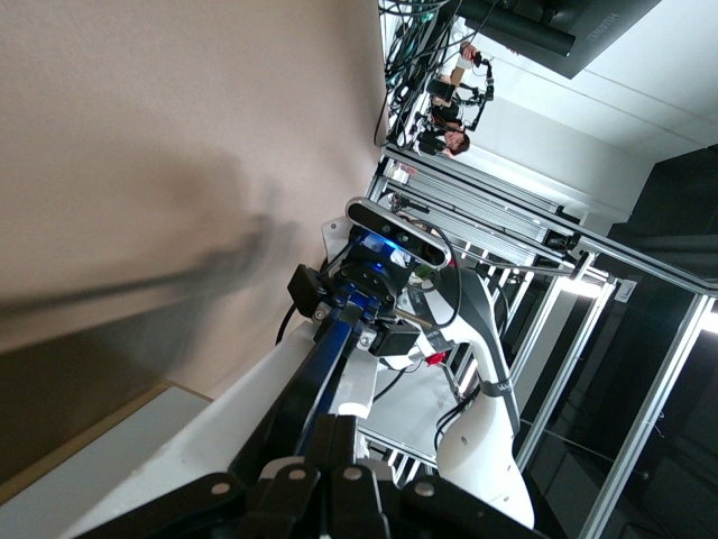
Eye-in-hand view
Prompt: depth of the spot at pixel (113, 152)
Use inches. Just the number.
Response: 10.0

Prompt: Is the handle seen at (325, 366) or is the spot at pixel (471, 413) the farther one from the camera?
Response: spot at pixel (471, 413)

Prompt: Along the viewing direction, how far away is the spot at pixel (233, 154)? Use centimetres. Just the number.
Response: 41.3

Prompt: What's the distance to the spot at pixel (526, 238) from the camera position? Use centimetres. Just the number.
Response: 200.5

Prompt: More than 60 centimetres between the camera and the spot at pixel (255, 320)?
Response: Yep

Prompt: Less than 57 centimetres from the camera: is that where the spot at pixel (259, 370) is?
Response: Yep

